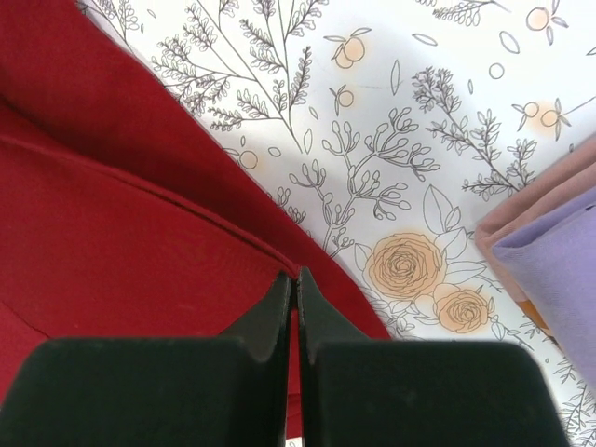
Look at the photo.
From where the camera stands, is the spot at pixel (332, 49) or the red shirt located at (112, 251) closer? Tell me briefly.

The spot at pixel (332, 49).

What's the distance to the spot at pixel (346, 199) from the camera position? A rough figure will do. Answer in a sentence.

The depth is 182 mm.

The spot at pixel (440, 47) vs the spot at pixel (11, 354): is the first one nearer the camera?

Yes

